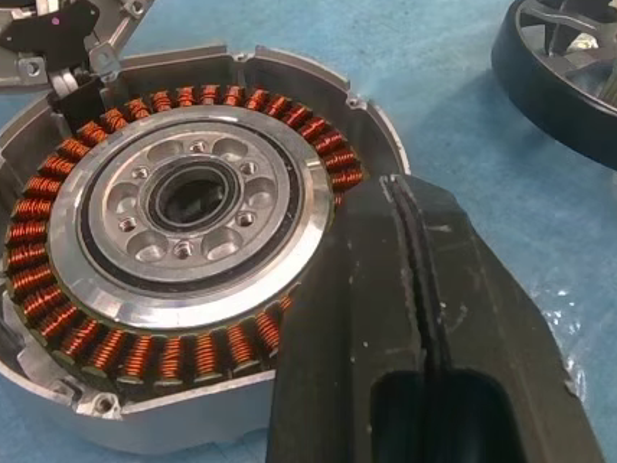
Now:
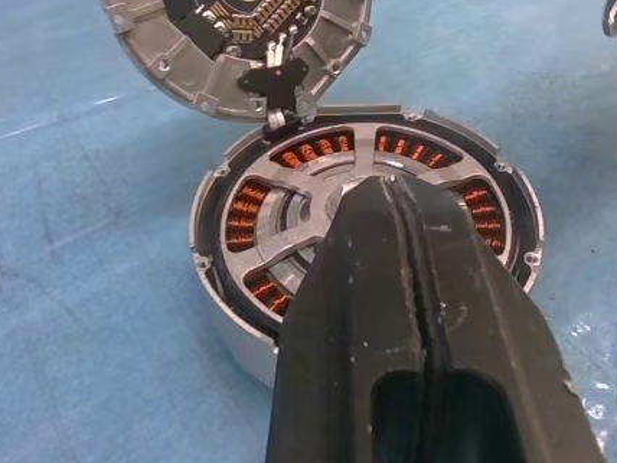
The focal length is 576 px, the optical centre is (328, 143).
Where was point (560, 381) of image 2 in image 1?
on the gripper
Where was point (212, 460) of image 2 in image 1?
out of view
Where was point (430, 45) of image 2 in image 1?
out of view
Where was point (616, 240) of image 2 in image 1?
[472, 189]
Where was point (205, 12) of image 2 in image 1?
out of view
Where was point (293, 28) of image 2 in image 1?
out of view
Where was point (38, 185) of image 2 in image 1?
out of view
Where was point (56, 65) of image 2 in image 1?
out of view
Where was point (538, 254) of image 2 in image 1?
hidden
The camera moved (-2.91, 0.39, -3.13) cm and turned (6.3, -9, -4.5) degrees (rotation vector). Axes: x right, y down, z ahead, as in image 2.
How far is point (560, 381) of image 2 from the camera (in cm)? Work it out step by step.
Same point in image 1: it moves with the camera, so can't triangulate
Depth by eye ≈ 6.0 cm
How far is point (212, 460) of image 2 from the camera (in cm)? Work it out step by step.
Same point in image 1: out of view, so can't triangulate
Depth by eye ≈ 14.1 cm
